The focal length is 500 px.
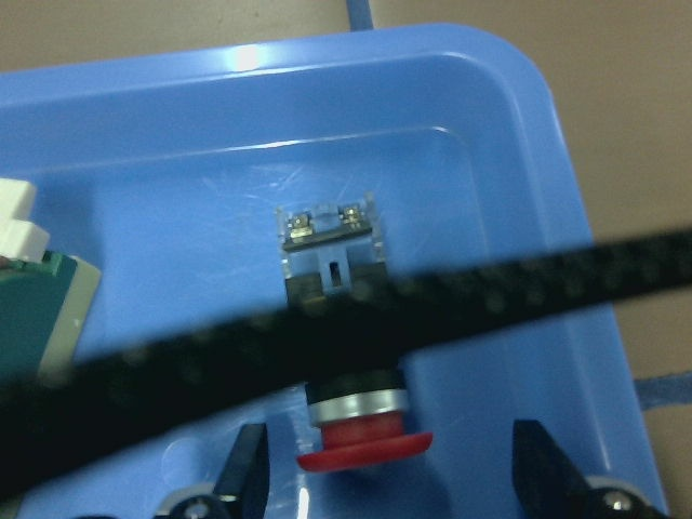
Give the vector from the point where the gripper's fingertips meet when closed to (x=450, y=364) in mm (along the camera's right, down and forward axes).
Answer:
(21, -23, 7)

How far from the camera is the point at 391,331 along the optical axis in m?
0.145

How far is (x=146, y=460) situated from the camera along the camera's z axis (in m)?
0.161

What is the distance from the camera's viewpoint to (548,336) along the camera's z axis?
15.1cm

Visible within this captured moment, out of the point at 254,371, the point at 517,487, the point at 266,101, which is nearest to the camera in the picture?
the point at 254,371

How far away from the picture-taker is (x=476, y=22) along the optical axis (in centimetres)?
21.4

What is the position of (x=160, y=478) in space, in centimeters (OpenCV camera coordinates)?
(-6.0, 6.9, 15.9)

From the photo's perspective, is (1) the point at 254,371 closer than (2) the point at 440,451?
Yes

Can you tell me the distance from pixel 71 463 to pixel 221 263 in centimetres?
7.9

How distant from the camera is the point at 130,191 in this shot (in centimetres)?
19.1

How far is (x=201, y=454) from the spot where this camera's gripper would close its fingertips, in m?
0.060

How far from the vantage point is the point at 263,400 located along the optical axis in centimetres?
16.7

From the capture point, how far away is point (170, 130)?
0.615 ft

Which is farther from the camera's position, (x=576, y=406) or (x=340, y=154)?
(x=340, y=154)

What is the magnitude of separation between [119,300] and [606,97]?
0.202 meters

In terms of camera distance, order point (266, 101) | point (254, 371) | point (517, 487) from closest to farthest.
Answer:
point (254, 371)
point (517, 487)
point (266, 101)

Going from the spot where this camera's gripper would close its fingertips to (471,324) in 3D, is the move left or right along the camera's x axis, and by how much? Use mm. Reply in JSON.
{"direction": "right", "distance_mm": 28}

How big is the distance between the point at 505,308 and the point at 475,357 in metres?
0.020

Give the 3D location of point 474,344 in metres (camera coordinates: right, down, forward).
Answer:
(0.042, 0.028, 0.168)

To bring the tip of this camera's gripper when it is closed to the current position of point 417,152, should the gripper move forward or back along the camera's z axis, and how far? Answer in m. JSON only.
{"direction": "forward", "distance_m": 0.031}

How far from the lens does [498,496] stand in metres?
0.154

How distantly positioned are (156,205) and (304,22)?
0.102 metres

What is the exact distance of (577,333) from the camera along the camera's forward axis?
0.143m

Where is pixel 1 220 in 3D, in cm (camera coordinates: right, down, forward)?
(-10.4, -1.2, 14.9)

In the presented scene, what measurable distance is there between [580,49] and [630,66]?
21 mm

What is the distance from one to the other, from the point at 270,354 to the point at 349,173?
3.49 inches

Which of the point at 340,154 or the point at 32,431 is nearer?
the point at 32,431
